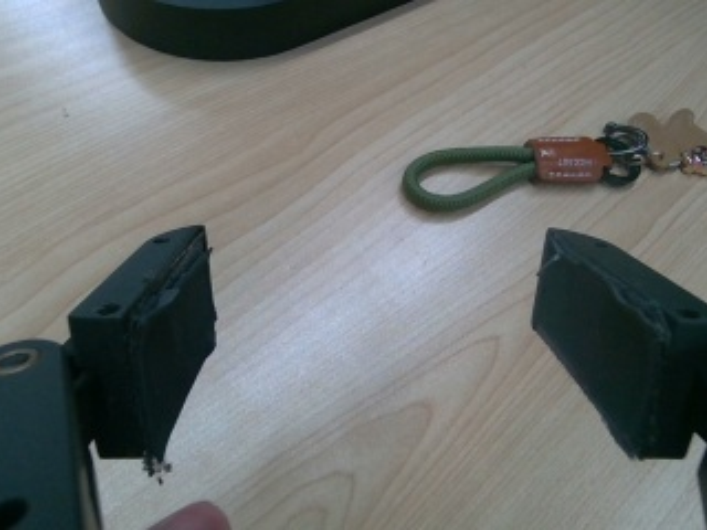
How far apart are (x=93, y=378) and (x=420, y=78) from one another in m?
0.236

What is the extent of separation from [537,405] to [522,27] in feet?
0.762

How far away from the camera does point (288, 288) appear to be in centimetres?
19.0

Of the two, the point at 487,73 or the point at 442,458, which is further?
the point at 487,73

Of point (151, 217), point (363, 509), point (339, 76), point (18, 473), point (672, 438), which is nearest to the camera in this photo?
point (18, 473)

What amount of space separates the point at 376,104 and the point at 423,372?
14.1 centimetres

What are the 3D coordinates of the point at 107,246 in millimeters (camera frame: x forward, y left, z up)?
(192, 100, 8)

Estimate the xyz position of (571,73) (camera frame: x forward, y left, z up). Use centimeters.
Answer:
(27.5, -12.4, 10.9)

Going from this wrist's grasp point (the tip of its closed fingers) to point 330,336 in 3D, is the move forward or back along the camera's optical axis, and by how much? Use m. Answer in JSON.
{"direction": "forward", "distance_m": 0.074}

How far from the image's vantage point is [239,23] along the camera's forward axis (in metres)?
0.240

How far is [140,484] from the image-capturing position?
0.151m

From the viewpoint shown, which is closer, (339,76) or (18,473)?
(18,473)

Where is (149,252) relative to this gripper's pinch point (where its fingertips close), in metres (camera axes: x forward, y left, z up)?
(-0.018, 0.042, -0.002)

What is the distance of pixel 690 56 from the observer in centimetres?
29.5

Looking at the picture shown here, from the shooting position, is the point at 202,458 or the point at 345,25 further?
the point at 345,25

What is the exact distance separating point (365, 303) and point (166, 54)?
0.176m

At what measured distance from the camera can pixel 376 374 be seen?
0.578 ft

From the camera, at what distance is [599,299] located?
0.086 m

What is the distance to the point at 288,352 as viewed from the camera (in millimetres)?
177

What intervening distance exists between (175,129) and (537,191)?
0.175m

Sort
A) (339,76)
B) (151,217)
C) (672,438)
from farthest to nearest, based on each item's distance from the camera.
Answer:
(339,76), (151,217), (672,438)

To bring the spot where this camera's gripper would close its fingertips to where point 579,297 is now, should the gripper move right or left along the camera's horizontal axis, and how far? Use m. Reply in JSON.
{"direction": "right", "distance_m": 0.040}

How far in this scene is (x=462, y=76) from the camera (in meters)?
0.266

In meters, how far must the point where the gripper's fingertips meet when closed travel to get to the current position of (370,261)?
0.092

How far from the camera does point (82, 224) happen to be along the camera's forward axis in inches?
7.72

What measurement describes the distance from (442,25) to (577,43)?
0.083 meters

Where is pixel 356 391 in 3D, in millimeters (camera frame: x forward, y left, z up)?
(172, -1, -46)
